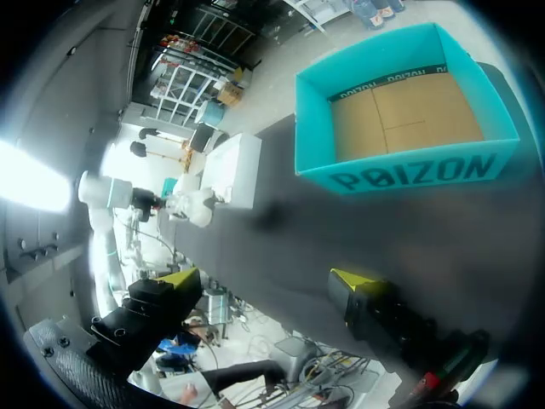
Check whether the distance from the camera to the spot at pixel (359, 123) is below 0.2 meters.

no

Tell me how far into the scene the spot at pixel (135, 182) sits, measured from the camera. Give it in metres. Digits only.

3.60

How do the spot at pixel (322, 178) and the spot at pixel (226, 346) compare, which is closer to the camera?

spot at pixel (322, 178)

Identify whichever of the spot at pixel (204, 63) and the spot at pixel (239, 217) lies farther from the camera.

spot at pixel (204, 63)

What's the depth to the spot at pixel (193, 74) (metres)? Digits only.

2.49

